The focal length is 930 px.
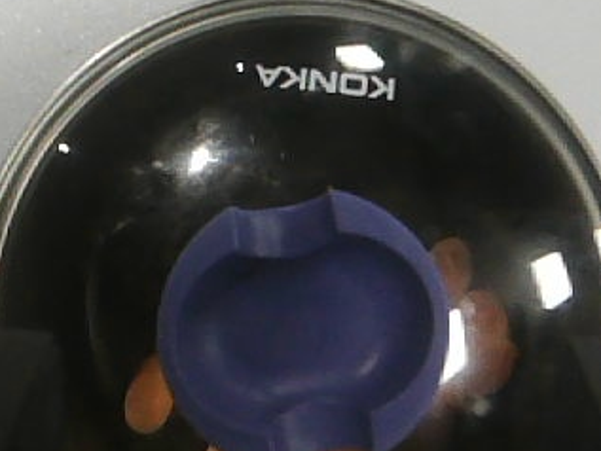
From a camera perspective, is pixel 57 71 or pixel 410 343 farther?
pixel 57 71

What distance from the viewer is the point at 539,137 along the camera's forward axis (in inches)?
9.43

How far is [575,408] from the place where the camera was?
10.2 cm

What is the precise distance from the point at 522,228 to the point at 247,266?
0.079m

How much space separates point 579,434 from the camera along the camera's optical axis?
0.327 feet

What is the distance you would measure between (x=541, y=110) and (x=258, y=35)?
0.250 ft

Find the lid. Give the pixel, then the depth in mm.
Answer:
[296,97], 238 mm

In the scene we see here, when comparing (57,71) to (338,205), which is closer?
(338,205)

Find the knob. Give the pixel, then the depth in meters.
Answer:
[306,332], 0.199 meters

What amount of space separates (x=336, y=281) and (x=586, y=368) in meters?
0.101

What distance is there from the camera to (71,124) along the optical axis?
24.2cm

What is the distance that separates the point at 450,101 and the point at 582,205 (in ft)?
0.142

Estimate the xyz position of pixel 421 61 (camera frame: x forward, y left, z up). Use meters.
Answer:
(0.240, -0.031, 0.043)

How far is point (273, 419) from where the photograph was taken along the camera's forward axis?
19.7 cm

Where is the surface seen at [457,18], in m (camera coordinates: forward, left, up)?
(0.333, -0.057, 0.075)

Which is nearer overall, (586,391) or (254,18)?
(586,391)

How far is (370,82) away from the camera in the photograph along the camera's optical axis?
0.782ft

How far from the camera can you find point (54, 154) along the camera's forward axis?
0.242 meters

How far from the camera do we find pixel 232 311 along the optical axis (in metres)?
0.198
